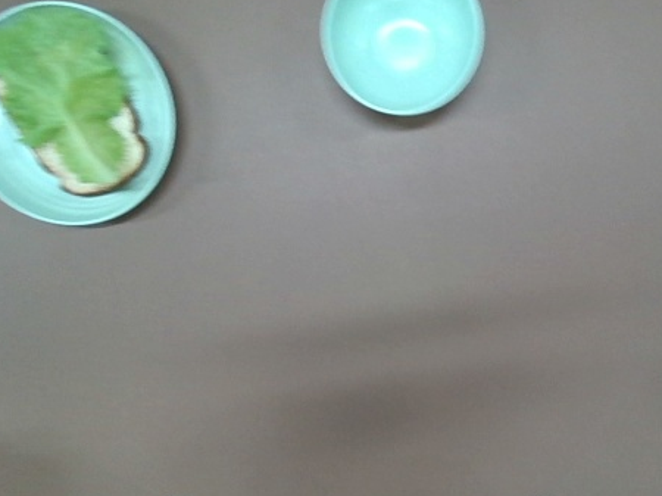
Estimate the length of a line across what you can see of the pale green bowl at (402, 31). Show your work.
True span: about 13.9 cm
Edge pixels: (321, 32), (483, 32)
Apparent span = 483 - 321 = 162 px
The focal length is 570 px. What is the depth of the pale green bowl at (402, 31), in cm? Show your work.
Depth = focal length * true span / apparent span = 570 * 13.9 / 162 = 48.9 cm
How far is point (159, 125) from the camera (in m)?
0.532
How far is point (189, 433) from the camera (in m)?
0.597
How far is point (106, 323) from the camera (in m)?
0.576
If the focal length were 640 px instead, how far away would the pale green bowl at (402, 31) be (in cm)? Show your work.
Depth = focal length * true span / apparent span = 640 * 13.9 / 162 = 54.9 cm
